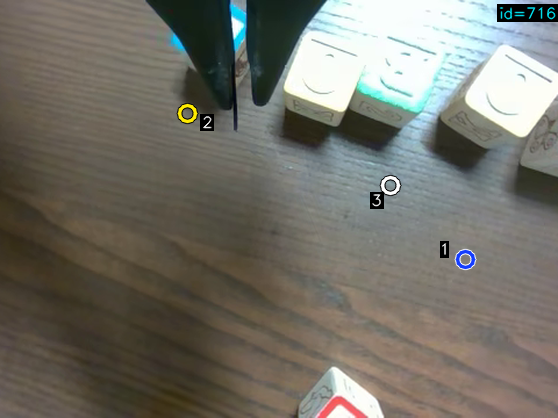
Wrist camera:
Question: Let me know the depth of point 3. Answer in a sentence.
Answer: As far as I can tell, point 3 is 19.7 cm from the camera.

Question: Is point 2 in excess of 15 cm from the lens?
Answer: Yes

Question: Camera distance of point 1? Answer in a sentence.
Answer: The distance from the camera to point 1 is 19.5 cm.

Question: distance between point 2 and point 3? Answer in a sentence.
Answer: A straight line from point 2 to point 3 would be 11.4 cm long.

